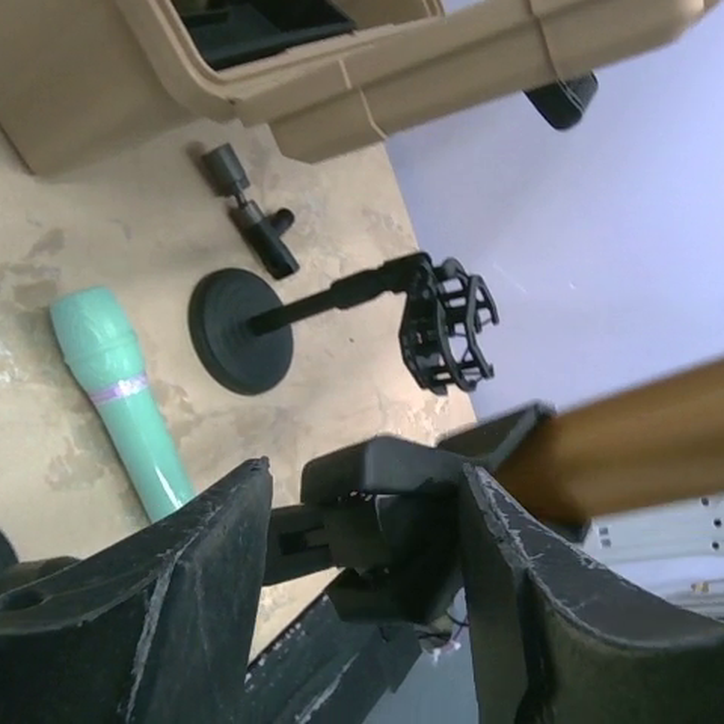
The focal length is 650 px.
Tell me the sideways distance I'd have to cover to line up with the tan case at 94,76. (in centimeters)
left 16.0 centimeters

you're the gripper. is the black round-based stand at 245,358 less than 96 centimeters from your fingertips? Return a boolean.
true

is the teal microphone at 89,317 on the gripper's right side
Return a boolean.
false

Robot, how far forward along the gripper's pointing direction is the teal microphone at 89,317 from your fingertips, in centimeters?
20.6 centimeters

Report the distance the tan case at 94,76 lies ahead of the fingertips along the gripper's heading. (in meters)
0.277 meters

